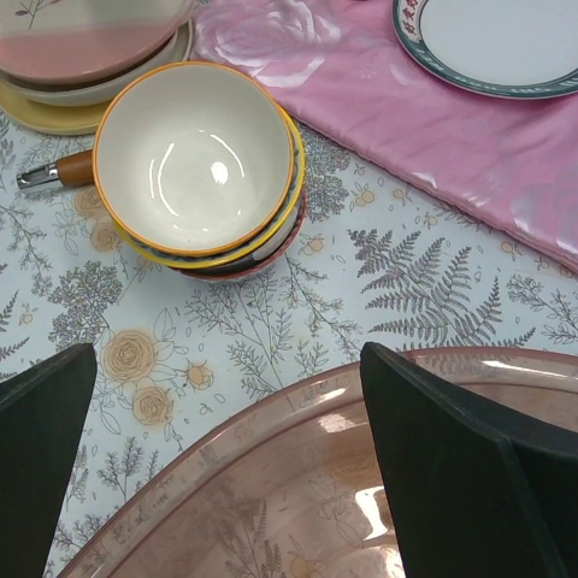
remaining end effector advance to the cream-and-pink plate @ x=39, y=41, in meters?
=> ~0.353 m.
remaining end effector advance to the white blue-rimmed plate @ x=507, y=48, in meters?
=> ~0.344 m.
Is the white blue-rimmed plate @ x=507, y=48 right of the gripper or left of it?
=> Right.
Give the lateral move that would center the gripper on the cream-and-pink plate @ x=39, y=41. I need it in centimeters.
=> Left by 16.9 cm.
